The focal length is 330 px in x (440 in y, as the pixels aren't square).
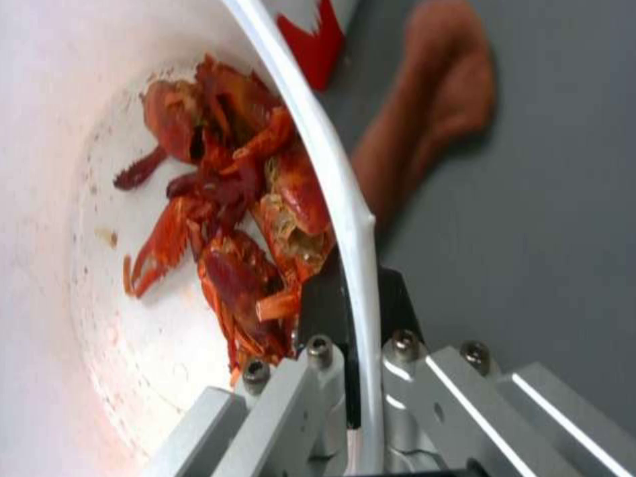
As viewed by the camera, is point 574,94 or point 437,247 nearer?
point 574,94

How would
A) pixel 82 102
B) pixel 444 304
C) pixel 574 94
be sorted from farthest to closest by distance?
pixel 444 304, pixel 574 94, pixel 82 102

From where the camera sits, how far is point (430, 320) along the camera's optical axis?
1.043 feet

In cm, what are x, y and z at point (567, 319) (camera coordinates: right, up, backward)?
(17.0, -4.2, -21.9)

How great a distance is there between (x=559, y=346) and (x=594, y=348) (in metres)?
0.020

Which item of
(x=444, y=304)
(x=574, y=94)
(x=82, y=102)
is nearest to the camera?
(x=82, y=102)

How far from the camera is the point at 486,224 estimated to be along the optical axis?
10.85 inches

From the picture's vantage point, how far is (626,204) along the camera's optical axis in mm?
198

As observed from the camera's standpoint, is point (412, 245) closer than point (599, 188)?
No

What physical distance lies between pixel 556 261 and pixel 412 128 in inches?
5.18

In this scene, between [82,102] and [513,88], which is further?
[513,88]

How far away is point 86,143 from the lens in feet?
0.611

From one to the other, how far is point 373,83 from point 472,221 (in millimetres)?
189

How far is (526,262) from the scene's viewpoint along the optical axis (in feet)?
0.806

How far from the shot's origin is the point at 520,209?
0.829 ft

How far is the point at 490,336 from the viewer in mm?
265

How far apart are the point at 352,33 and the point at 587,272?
0.335 m

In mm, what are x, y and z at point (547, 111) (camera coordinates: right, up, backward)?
(172, 71, -241)

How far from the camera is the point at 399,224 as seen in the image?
1.094 ft

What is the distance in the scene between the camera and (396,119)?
0.919 ft

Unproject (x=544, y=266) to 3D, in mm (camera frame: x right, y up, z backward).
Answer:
(165, -15, -235)

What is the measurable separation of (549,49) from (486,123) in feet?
0.191

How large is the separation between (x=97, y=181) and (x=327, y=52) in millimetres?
322
